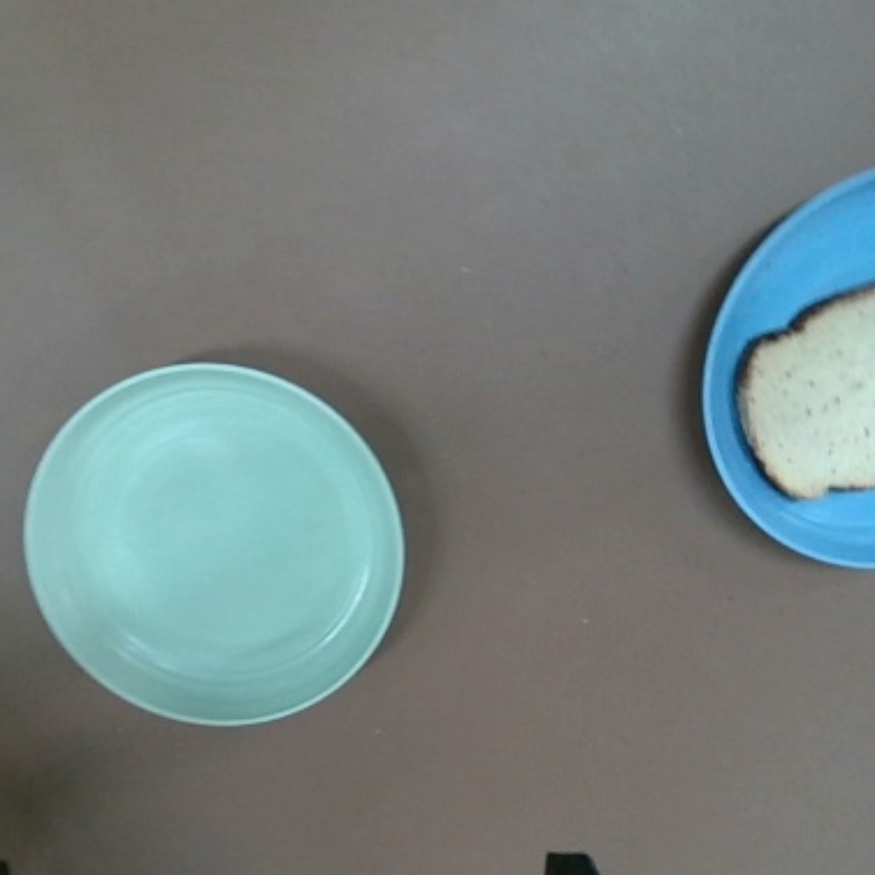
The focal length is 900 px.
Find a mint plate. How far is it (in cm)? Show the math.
Pixel: (214, 544)
Opposite edges: (80, 409), (349, 678)
Span in pixels = sqrt((349 - 80)^2 + (678 - 409)^2) = 380 px
True span ≈ 20.2 cm
Distance = focal length * true span / span in pixels = 900 * 20.2 / 380 = 47.8 cm
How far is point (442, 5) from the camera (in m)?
0.42
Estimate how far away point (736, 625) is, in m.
0.50
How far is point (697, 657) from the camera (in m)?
0.51
